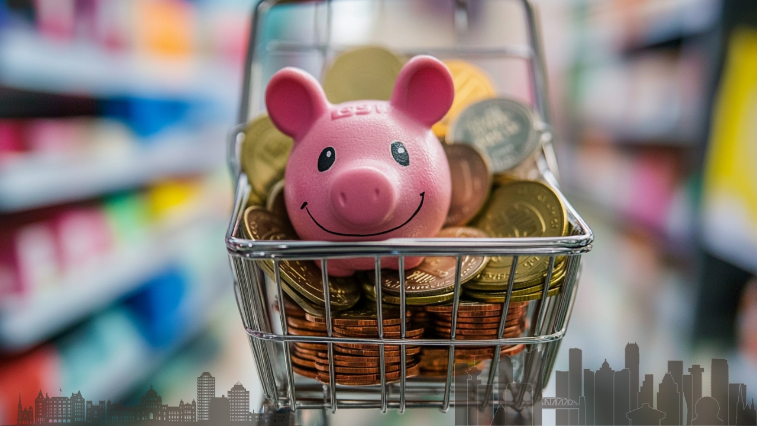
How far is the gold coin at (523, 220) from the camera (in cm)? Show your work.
Edge pixels: (517, 180), (517, 289)
Real size ≈ 2.5 cm
Apparent size = 289 - 180 = 109 px
Focal length ≈ 800 px
Depth = focal length × real size / apparent size = 800 × 2.5 / 109 = 18.3 cm
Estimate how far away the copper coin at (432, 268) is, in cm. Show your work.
Edge pixels: (368, 299), (486, 234)
Real size ≈ 2.8 cm
Apparent size = √((486 - 368)² + (299 - 234)²) = 135 px
Depth = focal length × real size / apparent size = 800 × 2.8 / 135 = 16.6 cm
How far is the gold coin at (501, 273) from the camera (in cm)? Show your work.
Edge pixels: (464, 285), (566, 259)
Real size ≈ 2.2 cm
Apparent size = √((566 - 464)² + (285 - 259)²) = 105 px
Depth = focal length × real size / apparent size = 800 × 2.2 / 105 = 16.8 cm
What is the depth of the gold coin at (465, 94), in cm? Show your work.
Edge pixels: (444, 61), (443, 138)
Real size ≈ 2.3 cm
Apparent size = √((444 - 443)² + (138 - 61)²) = 77 px
Depth = focal length × real size / apparent size = 800 × 2.3 / 77 = 23.9 cm
